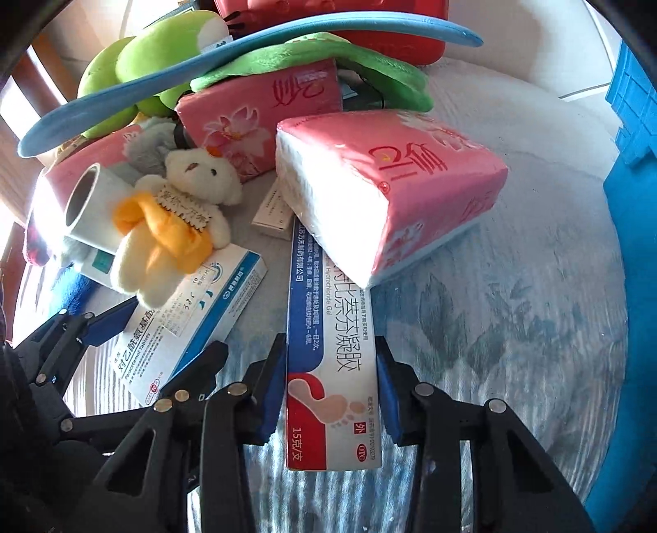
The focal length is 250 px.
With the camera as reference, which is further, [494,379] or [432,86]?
[432,86]

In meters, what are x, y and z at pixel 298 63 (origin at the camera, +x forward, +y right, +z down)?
(0.093, -0.015, -0.108)

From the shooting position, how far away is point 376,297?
0.485 feet

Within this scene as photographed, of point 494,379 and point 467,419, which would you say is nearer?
point 467,419

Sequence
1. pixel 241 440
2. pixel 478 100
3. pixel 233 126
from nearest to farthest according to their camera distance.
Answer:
1. pixel 241 440
2. pixel 233 126
3. pixel 478 100

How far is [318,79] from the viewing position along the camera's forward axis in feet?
0.435

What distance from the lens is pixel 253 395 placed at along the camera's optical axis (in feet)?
0.246

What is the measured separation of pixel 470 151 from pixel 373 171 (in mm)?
70

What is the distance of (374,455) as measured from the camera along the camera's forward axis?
0.083 metres

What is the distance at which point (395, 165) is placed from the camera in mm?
83

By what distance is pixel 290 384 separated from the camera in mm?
99

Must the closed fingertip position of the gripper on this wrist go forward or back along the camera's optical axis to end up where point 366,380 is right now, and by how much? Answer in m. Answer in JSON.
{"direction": "back", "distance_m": 0.028}

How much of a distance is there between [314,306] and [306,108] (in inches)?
5.44

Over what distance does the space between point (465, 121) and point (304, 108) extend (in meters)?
0.171

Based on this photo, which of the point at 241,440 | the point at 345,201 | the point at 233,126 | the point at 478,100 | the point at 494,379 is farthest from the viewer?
the point at 478,100

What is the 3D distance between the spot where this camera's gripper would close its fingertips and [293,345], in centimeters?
2.7

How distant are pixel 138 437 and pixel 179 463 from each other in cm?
1.4

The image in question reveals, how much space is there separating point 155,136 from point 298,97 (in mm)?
119

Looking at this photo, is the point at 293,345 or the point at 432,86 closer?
the point at 293,345

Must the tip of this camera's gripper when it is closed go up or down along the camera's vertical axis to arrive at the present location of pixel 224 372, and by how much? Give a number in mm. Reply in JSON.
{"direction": "down", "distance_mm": 24}

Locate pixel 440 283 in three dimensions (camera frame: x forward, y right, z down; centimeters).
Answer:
(14.5, 6.9, 0.4)

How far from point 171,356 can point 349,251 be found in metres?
0.114

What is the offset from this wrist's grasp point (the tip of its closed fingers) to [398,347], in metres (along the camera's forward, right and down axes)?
(0.007, 0.039, 0.003)

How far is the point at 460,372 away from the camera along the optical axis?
0.125 meters

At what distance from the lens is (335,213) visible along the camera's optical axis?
0.334ft

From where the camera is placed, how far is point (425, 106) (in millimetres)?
163

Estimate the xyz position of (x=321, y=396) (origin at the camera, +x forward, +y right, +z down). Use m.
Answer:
(0.097, -0.003, 0.049)
